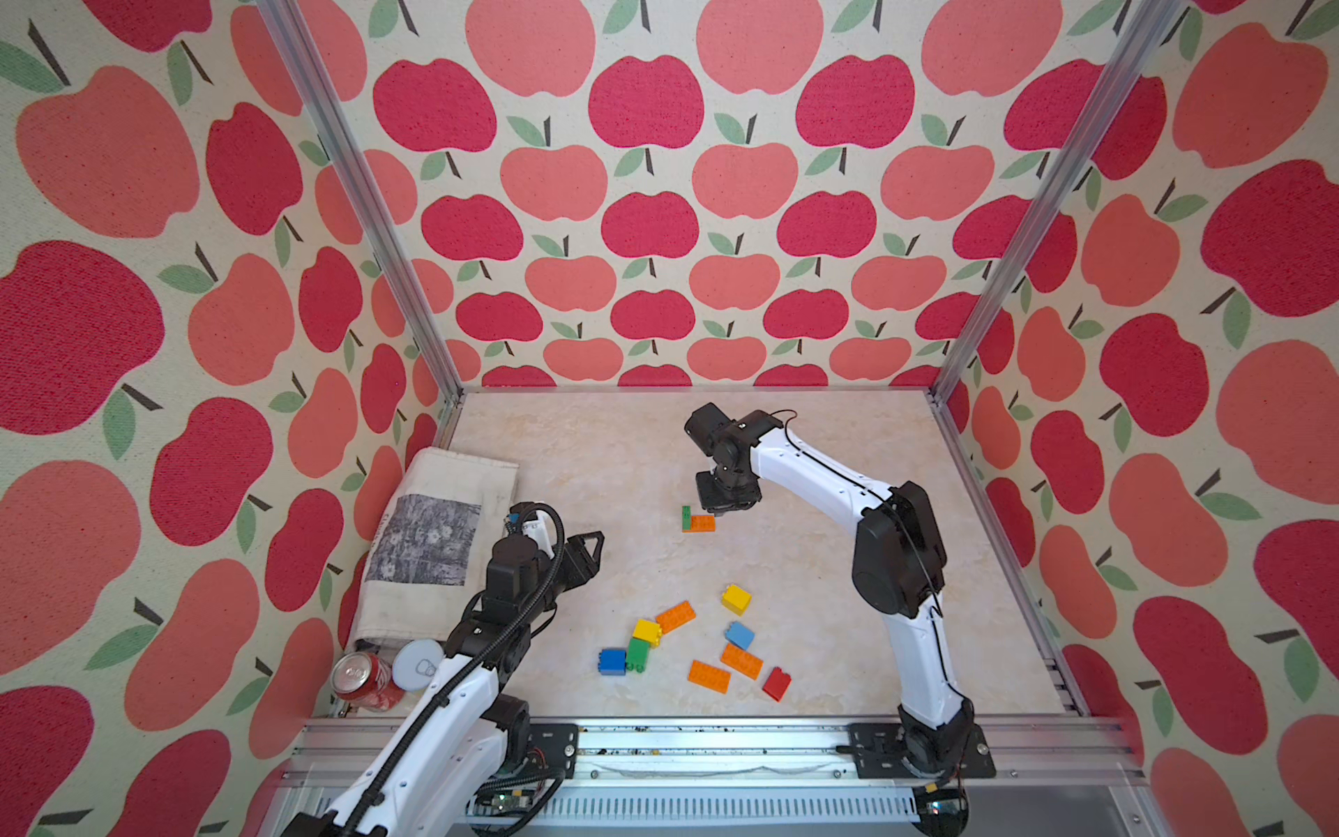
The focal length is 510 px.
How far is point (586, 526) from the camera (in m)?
1.007
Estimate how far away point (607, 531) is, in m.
1.004
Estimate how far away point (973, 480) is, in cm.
111.9
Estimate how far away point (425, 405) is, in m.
1.169
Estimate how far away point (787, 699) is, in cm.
79.7
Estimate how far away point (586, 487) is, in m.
1.067
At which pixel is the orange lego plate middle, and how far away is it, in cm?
(734, 657), 83.4 cm
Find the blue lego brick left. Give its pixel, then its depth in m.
(611, 662), 0.813 m
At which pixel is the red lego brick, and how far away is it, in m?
(775, 686), 0.804 m
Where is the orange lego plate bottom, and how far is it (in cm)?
(710, 679), 81.2 cm
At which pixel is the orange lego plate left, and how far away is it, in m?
(679, 616), 0.880 m
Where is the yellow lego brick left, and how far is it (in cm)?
(644, 629), 84.7 cm
